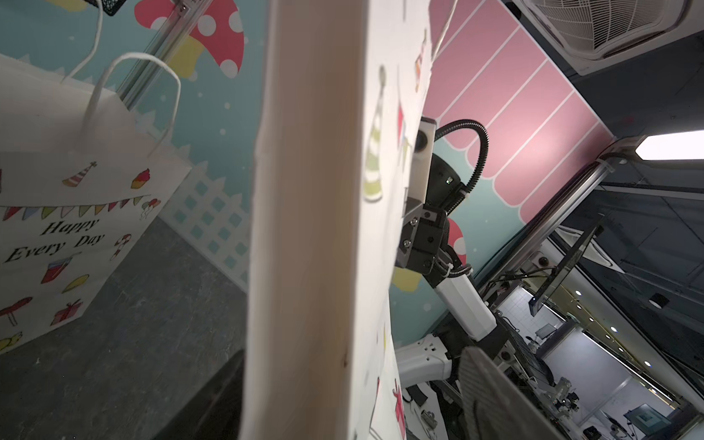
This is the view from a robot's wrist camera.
Give the depth of the surface at [241, 33] relative to the camera. Answer in meters. Leave out the unit.
0.694

Give the depth of the surface at [520, 210] relative to the camera. Answer in meters. Leave out the unit.
0.756

Give the depth of the surface at [525, 174] relative to the camera. Answer in meters. Leave out the unit.
0.739

